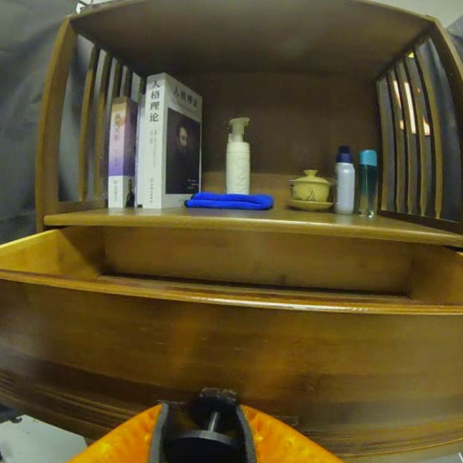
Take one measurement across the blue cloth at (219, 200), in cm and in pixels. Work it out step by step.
True size ≈ 14.2 cm
Edges: (189, 200), (272, 202)
Size in pixels = √((272 − 189)² + (202 − 200)²) = 83 px
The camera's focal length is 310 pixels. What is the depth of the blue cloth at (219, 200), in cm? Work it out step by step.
Distance from the camera = focal length × true size ÷ size in pixels = 310 × 14.2 ÷ 83 = 53.0 cm
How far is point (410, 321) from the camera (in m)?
0.117
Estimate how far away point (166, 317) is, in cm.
14.1
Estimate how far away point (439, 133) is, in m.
0.299
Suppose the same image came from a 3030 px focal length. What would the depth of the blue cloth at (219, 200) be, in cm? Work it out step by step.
Distance from the camera = focal length × true size ÷ size in pixels = 3030 × 14.2 ÷ 83 = 518.4 cm
